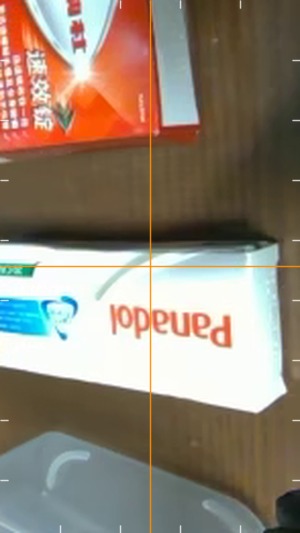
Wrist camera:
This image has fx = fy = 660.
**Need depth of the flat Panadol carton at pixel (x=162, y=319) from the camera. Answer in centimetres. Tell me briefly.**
Close to 22.5 centimeters.

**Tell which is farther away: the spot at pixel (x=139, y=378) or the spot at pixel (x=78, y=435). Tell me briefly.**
The spot at pixel (x=78, y=435) is farther.

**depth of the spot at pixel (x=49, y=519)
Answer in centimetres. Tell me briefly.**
Roughly 23.9 centimeters from the viewpoint.

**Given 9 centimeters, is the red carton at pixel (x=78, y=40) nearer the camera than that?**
no

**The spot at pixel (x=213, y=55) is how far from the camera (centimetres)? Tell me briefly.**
The depth is 22.0 centimeters.

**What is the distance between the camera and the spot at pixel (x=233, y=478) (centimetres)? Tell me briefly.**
Depth: 25.4 centimeters.

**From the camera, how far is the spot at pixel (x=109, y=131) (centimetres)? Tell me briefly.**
About 21.4 centimeters.

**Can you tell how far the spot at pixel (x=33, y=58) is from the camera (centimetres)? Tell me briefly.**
That's 22.3 centimeters.

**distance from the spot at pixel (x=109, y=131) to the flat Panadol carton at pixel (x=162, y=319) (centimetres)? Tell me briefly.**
6.4 centimeters

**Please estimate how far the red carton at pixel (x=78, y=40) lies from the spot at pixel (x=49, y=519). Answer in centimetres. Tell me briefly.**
Roughly 16.3 centimeters in a straight line.

